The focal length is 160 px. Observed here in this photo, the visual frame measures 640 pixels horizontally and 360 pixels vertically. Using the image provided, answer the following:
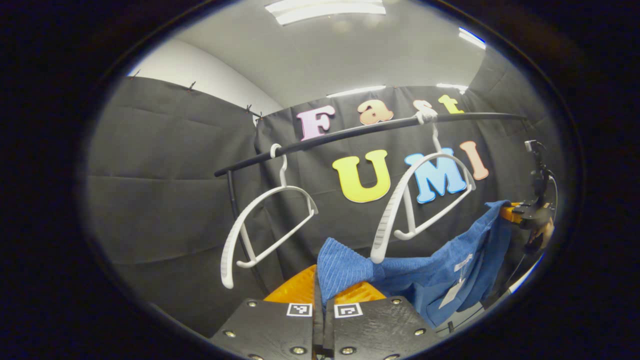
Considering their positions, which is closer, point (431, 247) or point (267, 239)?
point (431, 247)

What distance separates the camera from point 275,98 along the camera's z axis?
2.506 metres

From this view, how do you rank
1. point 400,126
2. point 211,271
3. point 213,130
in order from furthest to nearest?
point 213,130, point 211,271, point 400,126

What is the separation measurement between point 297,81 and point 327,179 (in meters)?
2.240

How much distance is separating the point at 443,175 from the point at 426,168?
12.6 cm

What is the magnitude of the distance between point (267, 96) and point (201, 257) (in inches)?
107.13

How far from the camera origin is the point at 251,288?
67.5 cm

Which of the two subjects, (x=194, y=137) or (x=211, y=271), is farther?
(x=194, y=137)

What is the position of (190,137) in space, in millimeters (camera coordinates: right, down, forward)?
(-752, -286, 666)

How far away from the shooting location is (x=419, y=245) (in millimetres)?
677

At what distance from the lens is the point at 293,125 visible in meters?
1.107

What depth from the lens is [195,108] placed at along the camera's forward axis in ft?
2.310

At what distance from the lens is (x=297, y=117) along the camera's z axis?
1121 millimetres

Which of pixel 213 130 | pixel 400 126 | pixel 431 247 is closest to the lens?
pixel 400 126

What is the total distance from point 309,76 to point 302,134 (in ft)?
5.957

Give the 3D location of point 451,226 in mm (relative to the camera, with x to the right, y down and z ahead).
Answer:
(755, 293, 650)

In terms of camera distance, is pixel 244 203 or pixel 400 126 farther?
pixel 244 203

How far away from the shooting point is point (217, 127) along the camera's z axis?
873mm

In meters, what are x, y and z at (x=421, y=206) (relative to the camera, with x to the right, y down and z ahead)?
(0.566, 0.159, 0.757)

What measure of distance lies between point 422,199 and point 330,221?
54.4cm

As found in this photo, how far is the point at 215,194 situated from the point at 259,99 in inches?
77.74

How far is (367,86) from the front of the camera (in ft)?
7.493

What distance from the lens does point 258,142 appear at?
44.81 inches
